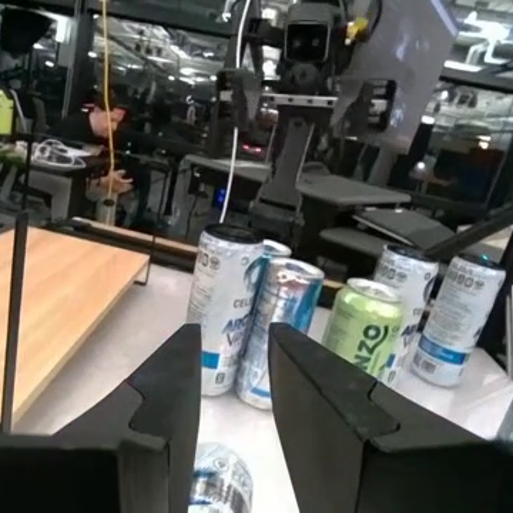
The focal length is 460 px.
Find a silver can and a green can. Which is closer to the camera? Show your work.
Silver can: pixel (231, 250), depth ~ 38.1 cm
Green can: pixel (366, 315), depth ~ 42.9 cm
Comparison: 38.1 < 42.9
Closer to the camera: silver can
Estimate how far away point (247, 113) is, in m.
0.47
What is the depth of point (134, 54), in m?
3.38
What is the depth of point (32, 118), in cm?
248.1
